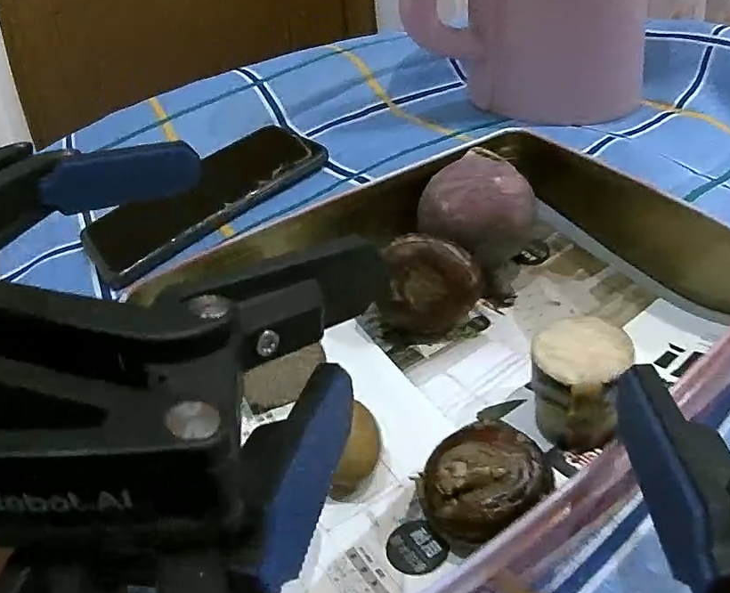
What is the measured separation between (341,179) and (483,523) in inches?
9.01

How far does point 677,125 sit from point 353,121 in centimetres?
23.3

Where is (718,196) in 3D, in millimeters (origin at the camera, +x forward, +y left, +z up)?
(249, -191, 52)

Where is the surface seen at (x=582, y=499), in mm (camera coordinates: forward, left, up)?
(122, -52, -52)

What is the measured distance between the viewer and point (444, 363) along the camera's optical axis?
0.671 ft

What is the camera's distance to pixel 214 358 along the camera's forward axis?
0.083 m

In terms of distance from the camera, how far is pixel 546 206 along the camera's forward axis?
0.252m

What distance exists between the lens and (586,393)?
0.492 ft

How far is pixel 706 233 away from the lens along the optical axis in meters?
0.177

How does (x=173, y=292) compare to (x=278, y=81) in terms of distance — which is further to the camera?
(x=278, y=81)

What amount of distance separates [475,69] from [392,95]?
70mm

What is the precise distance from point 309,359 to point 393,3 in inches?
37.57

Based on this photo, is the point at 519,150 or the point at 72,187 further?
the point at 519,150

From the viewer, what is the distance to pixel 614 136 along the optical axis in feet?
1.034

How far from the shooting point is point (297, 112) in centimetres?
39.2

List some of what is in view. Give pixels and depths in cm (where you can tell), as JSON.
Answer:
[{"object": "black phone", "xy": [209, 199], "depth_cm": 31.8}, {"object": "brown kiwi-like fruit", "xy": [356, 448]}]

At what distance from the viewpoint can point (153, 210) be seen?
320 mm

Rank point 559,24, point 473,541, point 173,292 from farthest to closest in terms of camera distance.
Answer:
1. point 559,24
2. point 473,541
3. point 173,292
